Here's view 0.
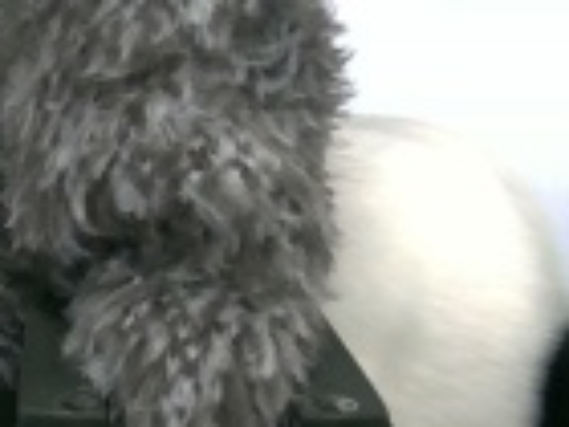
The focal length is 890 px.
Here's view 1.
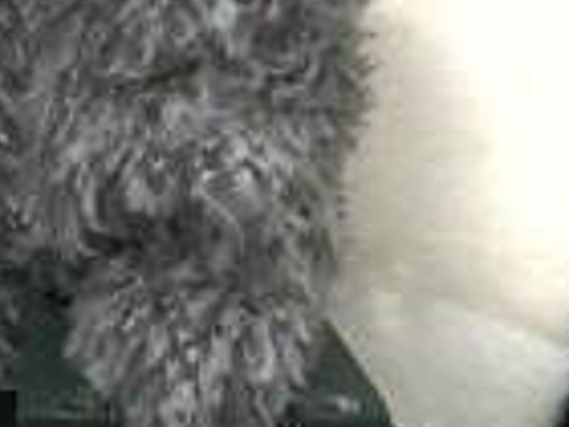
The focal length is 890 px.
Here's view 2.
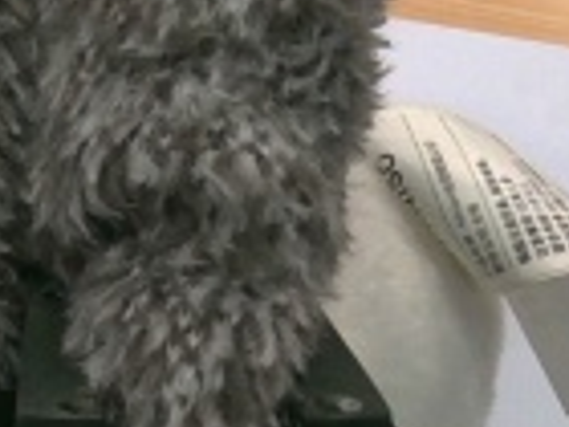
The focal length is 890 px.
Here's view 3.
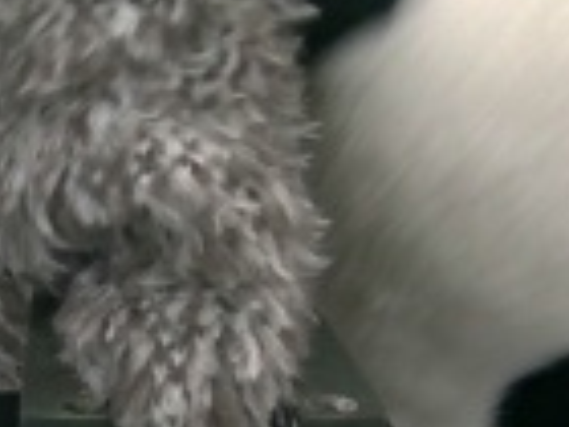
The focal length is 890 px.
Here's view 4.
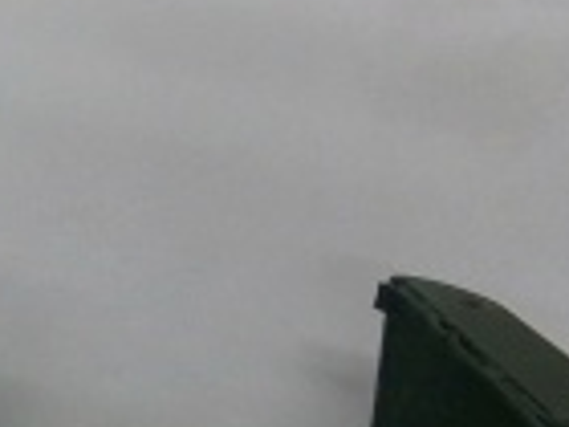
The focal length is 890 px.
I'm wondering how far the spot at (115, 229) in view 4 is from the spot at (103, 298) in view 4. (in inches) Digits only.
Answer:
0.4
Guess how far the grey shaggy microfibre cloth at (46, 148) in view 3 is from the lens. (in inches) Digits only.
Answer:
3.3
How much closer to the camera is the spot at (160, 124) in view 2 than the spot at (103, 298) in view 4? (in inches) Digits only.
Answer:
1.6
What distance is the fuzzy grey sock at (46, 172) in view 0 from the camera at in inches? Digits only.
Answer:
3.3
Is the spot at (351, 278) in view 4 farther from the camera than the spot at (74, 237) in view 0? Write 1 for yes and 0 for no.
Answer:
1
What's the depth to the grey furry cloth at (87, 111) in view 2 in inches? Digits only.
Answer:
3.2
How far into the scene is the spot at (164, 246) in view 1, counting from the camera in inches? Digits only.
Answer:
3.3
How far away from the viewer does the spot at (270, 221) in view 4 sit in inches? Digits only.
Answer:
5.0
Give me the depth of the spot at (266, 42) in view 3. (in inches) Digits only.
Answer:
3.5
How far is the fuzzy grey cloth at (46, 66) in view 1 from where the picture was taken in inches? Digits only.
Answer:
3.4
